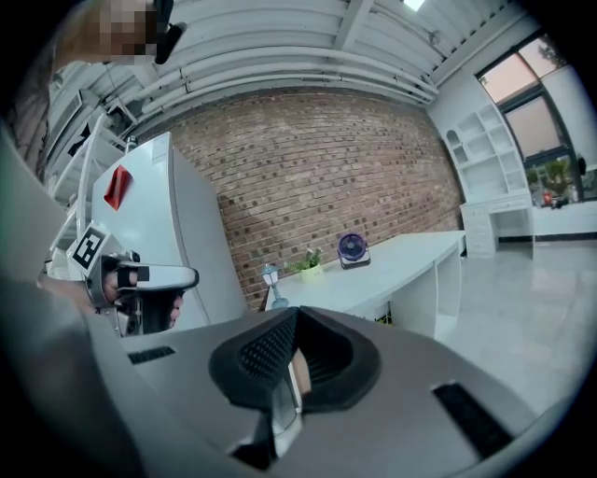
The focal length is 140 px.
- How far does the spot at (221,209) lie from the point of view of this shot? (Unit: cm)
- 94 cm
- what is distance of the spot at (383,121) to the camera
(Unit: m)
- 1.20 m
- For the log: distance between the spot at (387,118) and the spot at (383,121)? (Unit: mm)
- 136 mm
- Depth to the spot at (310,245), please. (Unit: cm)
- 103 cm
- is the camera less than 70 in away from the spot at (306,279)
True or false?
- true
